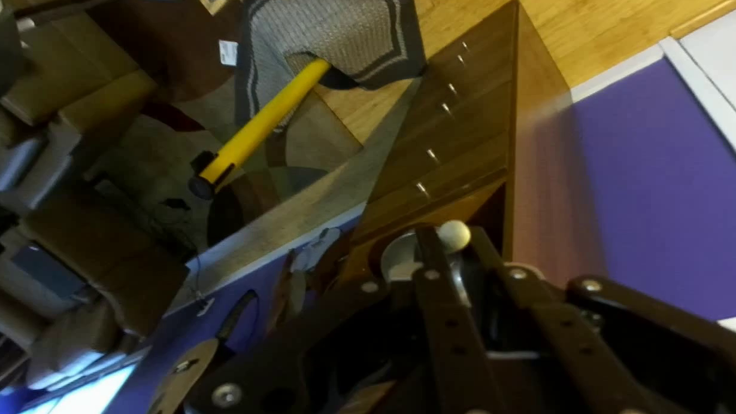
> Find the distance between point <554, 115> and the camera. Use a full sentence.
From the viewpoint of this photo, point <554, 115> is 1.16 metres away.
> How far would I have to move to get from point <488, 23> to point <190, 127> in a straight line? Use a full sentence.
Going straight from point <488, 23> to point <190, 127> covers 1.43 metres.
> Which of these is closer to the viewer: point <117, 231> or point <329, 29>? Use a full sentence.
Between point <117, 231> and point <329, 29>, the one that comes first in depth is point <329, 29>.
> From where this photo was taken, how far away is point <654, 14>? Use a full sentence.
Along the camera's viewing axis, point <654, 14> is 1.46 metres out.
